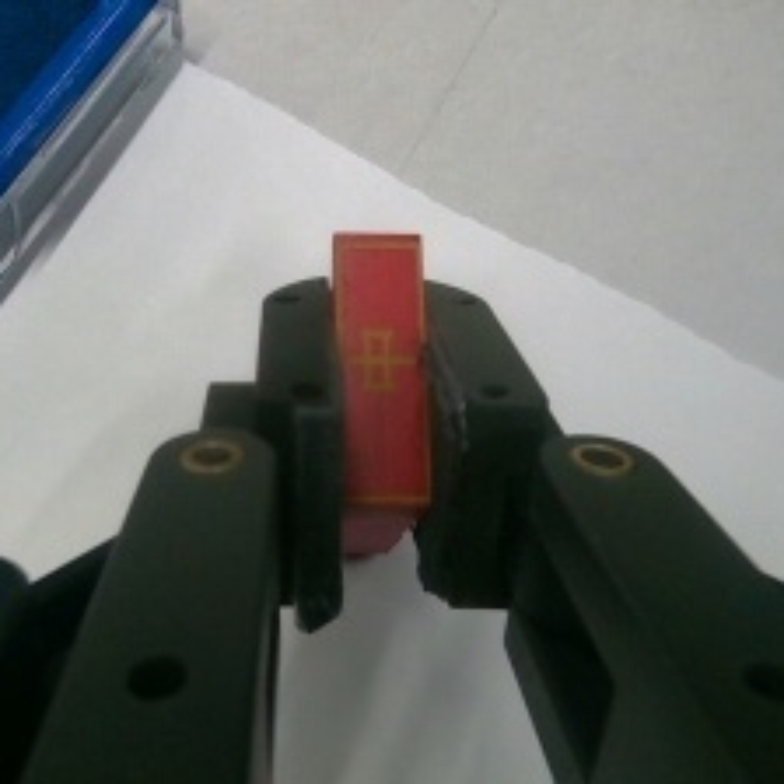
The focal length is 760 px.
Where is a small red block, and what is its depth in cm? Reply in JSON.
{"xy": [379, 372], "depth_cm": 10.1}
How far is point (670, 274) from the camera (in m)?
0.140
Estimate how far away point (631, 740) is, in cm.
6.1
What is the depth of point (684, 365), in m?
0.135
